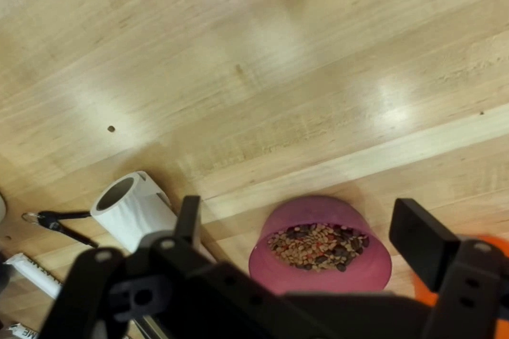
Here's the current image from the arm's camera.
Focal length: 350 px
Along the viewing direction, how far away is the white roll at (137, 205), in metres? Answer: 0.283 metres.
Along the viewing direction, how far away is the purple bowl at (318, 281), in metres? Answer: 0.342 metres.
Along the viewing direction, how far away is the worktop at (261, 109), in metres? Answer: 0.269 metres.
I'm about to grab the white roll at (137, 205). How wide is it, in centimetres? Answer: 5.5 centimetres.
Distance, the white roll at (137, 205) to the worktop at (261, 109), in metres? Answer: 0.125 metres.
